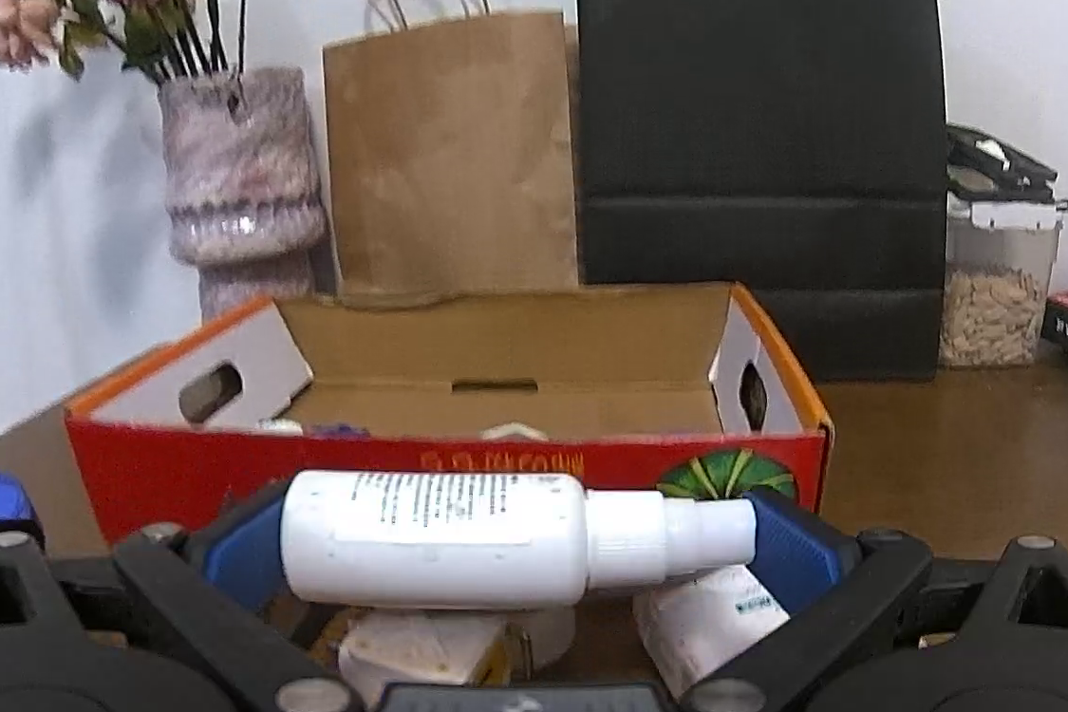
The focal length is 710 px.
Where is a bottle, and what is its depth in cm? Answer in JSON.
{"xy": [445, 540], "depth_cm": 11.8}
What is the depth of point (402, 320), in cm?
48.0
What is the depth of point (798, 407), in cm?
26.4
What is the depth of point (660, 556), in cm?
12.5
